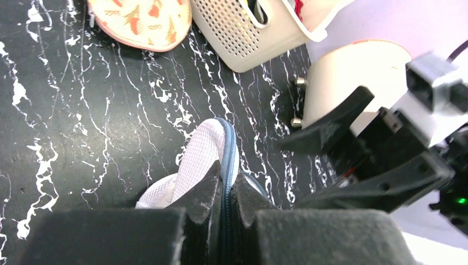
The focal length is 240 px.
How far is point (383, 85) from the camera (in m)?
0.47
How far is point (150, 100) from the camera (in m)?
0.39
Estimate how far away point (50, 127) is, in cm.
30.3
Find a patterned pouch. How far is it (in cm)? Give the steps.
Position in the image: (148, 24)
Edge pixels: (90, 25), (190, 25)
Apparent span = 190 - 90 = 100 px
Real span ≈ 15.6 cm
Depth = focal length × real span / apparent span = 240 × 15.6 / 100 = 37.4 cm
